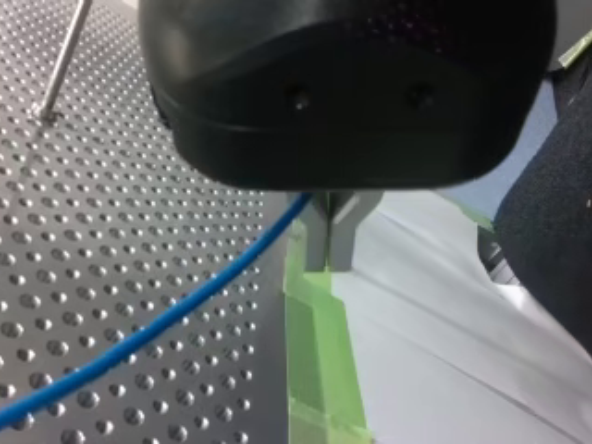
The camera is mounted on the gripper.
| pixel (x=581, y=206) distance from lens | 69 centimetres. |
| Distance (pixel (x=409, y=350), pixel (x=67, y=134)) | 29 centimetres. |
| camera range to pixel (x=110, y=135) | 42 centimetres. |
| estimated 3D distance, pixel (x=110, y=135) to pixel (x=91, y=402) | 24 centimetres. |
